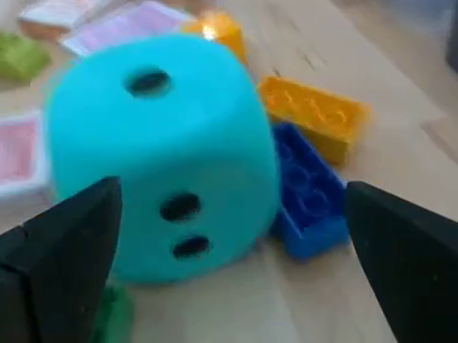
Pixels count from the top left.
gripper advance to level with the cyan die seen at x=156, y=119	2.5 cm
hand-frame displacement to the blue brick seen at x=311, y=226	right 3.7 cm, then down 4.2 cm, then forward 4.6 cm
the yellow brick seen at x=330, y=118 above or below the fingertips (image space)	above
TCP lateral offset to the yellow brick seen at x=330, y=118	right 6.0 cm
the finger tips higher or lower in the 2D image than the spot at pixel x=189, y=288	higher
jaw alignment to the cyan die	left 2.5 cm, then up 1.4 cm
